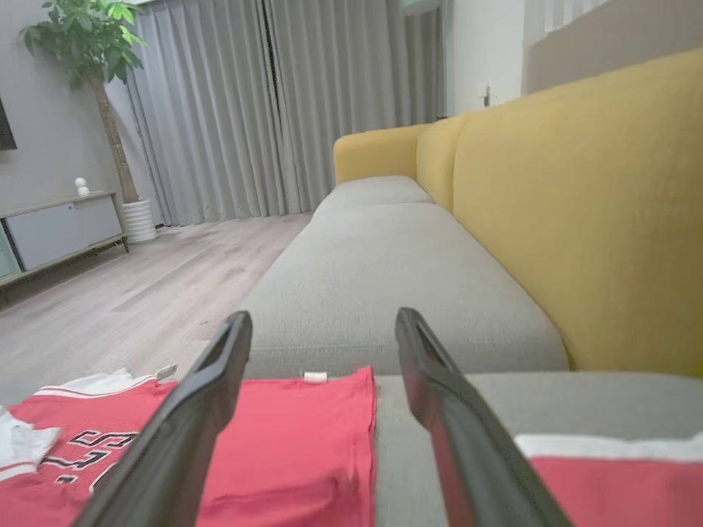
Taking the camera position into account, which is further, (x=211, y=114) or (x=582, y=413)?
(x=211, y=114)

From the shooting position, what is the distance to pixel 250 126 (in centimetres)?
352.2

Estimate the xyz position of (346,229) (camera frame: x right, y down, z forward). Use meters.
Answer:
(-0.016, -0.102, 1.111)

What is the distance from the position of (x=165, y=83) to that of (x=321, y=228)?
3.264 meters

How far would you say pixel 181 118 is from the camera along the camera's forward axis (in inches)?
139.08

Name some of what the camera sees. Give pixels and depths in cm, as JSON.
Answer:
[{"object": "yellow backrest", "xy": [618, 182], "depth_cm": 46.3}]

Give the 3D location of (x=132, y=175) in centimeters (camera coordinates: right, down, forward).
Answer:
(-211.2, -85.6, 335.5)

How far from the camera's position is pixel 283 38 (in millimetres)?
3281

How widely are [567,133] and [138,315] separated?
1.668m

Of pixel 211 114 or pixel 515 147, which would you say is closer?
pixel 515 147

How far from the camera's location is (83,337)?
4.535ft

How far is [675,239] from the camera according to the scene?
416 mm

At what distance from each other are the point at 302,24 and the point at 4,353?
327.1 centimetres

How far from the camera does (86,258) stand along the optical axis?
2.776 m

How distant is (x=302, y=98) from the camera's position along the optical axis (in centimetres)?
342.4

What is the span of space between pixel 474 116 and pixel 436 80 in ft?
7.281

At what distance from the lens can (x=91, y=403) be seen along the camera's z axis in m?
0.367

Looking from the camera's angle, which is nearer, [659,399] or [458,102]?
[659,399]
